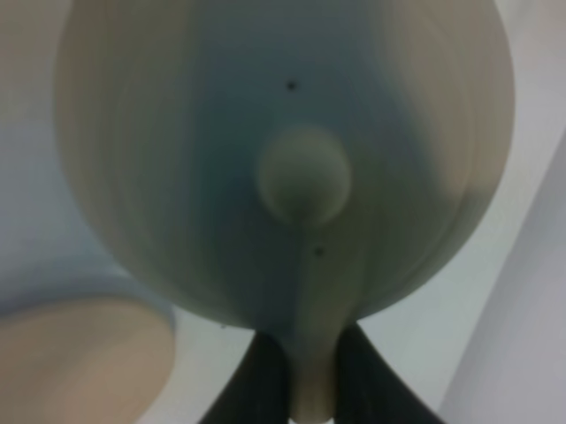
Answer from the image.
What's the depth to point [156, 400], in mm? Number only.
283
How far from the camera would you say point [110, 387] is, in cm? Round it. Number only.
25
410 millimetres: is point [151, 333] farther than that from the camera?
No.
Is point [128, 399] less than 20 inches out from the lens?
Yes.
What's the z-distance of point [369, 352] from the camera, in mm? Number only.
101
